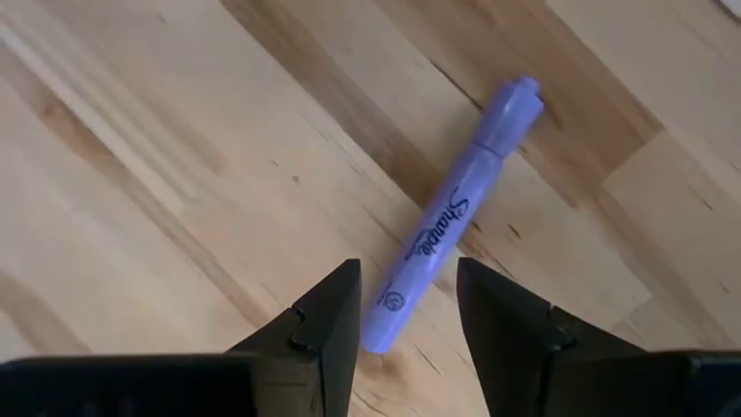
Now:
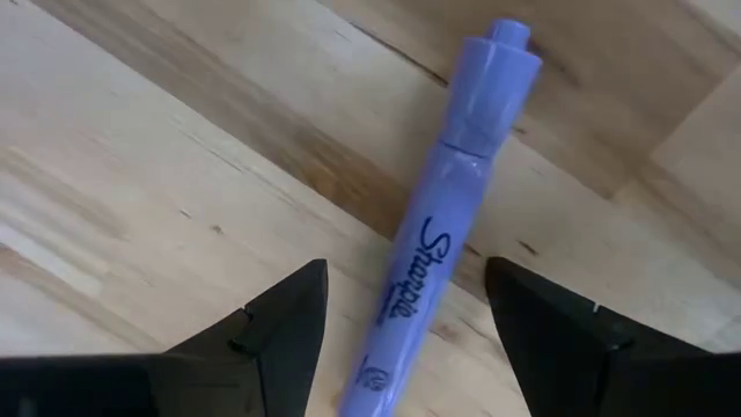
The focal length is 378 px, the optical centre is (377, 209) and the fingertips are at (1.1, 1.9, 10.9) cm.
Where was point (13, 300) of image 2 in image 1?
[108, 206]
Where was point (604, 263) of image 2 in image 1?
[564, 252]
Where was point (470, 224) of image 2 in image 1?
[482, 199]
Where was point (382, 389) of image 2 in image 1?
[396, 310]
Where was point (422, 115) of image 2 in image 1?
[461, 126]
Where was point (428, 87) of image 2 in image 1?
[469, 109]
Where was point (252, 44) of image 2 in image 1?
[360, 58]
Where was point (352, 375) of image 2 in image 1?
[377, 296]
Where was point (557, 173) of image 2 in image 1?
[542, 183]
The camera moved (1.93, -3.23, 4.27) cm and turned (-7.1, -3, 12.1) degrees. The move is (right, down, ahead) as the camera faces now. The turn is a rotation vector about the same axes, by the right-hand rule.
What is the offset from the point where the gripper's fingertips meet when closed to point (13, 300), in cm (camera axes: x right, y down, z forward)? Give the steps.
Match in image 1: (108, 206)
Lens distortion: small
With the camera's turn undone = (108, 206) rotated by (7.1, 3, -12.1) degrees = (137, 213)
Disparity in x = 137 - 13 = 124 px
Pixels from centre = 137 - 377 = -240 px
Depth = (focal length * move right - pixels from centre * move ahead) / disparity = (378 * 1.93 - (-240) * 4.27) / 124 = (729.54 - (-1024.8)) / 124 = 1754.34 / 124 = 14.1 cm
Right of the camera ≈ -13.8 cm
Down from the camera ≈ 3.4 cm
Offset = (right, down, depth) - fingertips = (-13.8, 3.4, 14.1) - (1.1, 1.9, 10.9) = (-14.9, 1.5, 3.2) cm
Between the fingers? no
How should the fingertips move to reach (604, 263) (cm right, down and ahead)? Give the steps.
Match in image 1: (564, 252)
Lens distortion: small
With the camera's turn undone = (564, 252) rotated by (7.1, 3, -12.1) degrees = (589, 163)
Disparity in y = 163 - 263 = -100 px
Pixels from centre = 163 - 209 = -46 px
Depth = (focal length * move down - pixels from centre * move ahead) / disparity = (378 * (-3.23) - (-46) * 4.27) / (-100) = (-1220.94 - (-196.42)) / (-100) = -1024.52 / (-100) = 10.2 cm
Right of the camera = (x - centre x) * depth / focal length = (604 - 377) * 10.2 / 378 = 6.1 cm
Down from the camera = (y - centre y) * depth / focal length = (263 - 209) * 10.2 / 378 = 1.5 cm
Offset = (right, down, depth) - fingertips = (6.1, 1.5, 10.2) - (1.1, 1.9, 10.9) = (5.0, -0.4, -0.7) cm
Between the fingers? no
